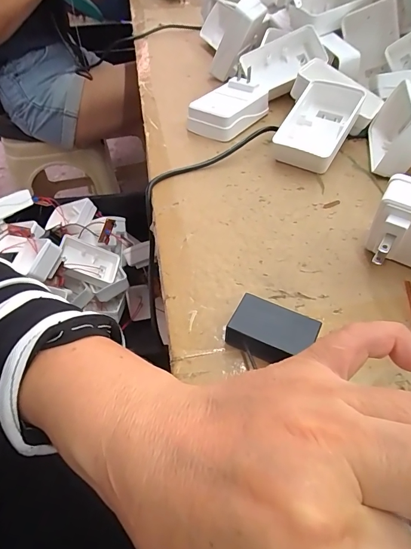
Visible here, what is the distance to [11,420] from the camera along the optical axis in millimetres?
172

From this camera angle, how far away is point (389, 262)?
0.26 m

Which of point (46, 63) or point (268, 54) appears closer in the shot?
point (268, 54)

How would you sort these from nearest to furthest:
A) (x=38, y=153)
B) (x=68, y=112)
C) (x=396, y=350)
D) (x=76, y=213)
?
(x=396, y=350)
(x=76, y=213)
(x=68, y=112)
(x=38, y=153)

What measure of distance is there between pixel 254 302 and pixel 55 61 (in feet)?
3.23

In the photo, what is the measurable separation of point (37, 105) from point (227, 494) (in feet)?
3.44

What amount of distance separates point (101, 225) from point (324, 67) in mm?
376

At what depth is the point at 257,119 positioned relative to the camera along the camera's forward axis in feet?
1.33

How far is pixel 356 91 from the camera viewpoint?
343mm

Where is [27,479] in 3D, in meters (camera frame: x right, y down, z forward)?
(-0.162, 0.186, 0.333)

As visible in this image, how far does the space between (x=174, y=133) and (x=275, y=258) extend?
214 millimetres

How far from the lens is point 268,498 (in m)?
0.09

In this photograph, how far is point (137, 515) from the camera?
11.6 cm

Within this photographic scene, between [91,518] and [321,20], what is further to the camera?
[321,20]

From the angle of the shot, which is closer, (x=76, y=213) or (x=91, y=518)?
(x=91, y=518)

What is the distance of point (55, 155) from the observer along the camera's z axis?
105.3 cm

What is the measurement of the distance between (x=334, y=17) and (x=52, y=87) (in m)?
0.74

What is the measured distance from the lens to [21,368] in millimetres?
168

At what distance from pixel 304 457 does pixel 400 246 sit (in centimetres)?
19.5

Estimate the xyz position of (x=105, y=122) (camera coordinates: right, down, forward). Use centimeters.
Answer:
(-28.6, -43.4, 104.4)

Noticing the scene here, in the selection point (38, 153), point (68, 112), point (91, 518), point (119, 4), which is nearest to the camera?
point (91, 518)

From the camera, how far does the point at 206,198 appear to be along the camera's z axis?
0.32m

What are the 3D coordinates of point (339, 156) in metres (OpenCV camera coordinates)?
(0.131, -0.116, 0.360)
